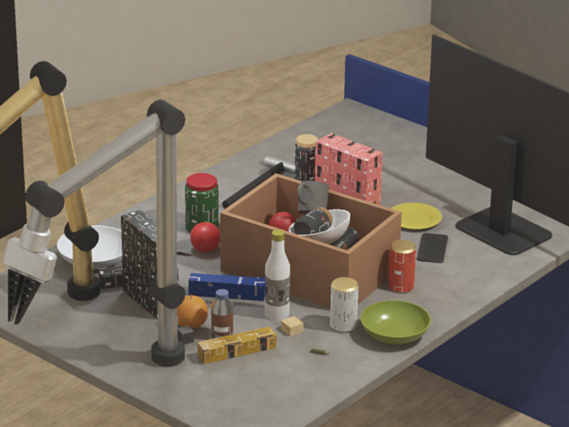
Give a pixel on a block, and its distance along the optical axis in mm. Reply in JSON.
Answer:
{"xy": [185, 334], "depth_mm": 4804}

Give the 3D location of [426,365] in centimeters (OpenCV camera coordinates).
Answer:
(44.4, 47.5, 624.4)

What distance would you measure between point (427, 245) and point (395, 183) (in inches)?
14.72

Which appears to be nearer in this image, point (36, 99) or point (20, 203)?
point (36, 99)

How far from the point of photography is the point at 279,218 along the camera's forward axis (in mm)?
5129

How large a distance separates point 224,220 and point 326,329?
0.402 meters

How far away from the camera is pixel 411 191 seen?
552.3 centimetres

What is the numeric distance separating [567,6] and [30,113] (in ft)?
7.026

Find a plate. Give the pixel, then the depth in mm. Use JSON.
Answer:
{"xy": [418, 215], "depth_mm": 5396}

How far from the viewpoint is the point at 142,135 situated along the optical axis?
441.2 cm

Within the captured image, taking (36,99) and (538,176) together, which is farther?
(538,176)

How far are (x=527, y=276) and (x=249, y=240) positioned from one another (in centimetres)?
72.4

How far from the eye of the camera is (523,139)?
16.923 ft

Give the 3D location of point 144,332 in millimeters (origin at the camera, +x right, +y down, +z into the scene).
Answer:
(-342, 290, 4861)

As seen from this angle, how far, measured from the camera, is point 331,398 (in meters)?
4.618

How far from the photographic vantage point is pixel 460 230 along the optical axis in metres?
5.329

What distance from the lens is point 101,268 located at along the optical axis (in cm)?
505.8

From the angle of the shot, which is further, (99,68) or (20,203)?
(99,68)

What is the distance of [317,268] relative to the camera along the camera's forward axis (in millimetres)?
4944
